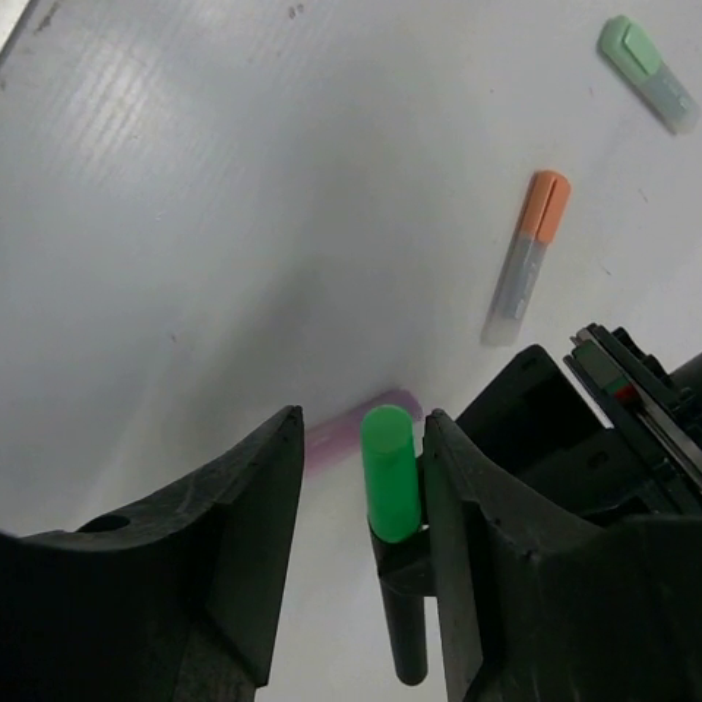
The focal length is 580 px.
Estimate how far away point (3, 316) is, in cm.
23.9
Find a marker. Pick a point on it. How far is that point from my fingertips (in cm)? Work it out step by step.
Where the fingertips would meet: at (361, 420), depth ≈ 14.9 cm
Marker: at (626, 44), depth ≈ 36.4 cm
Forward = object depth − fingertip depth = 36.4 − 14.9 = 21.5 cm
Right of the fingertips ≈ 16.1 cm
Down from the fingertips ≈ -21.3 cm
Distance = √(forward² + right² + down²) = √(21.5² + 16.1² + (-21.3)²) = 34.3 cm
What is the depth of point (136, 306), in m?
0.266
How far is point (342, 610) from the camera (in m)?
0.402
